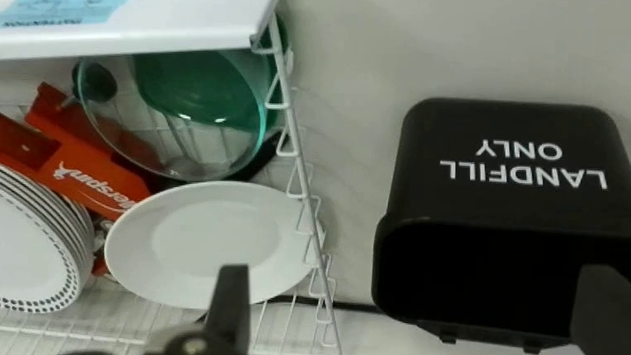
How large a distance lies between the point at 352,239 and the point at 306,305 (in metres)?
0.14

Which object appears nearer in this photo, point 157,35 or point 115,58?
point 157,35

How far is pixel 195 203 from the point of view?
0.58m

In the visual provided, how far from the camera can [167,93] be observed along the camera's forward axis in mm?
538

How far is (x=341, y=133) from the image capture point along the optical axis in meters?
0.57

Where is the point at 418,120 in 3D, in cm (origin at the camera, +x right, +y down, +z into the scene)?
(8.3, -4.5, 49.7)

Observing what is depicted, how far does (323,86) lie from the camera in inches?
21.13

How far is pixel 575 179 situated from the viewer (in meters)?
0.42

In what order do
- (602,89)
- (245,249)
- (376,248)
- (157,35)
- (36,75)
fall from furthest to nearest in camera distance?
(245,249) > (36,75) > (602,89) > (376,248) > (157,35)

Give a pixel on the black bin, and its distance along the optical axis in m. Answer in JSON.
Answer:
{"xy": [510, 128], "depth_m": 0.478}

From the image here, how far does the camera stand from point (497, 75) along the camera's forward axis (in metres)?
0.50

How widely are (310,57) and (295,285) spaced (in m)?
0.27

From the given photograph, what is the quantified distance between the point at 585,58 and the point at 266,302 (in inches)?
17.76

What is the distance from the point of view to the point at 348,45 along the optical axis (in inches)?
19.92

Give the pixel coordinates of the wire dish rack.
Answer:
[301, 170]

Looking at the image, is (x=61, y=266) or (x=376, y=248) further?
(x=61, y=266)

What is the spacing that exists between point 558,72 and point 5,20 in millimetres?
411

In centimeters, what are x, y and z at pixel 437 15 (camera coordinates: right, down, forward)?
(9.3, -12.4, 47.7)

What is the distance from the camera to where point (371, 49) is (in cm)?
50.6
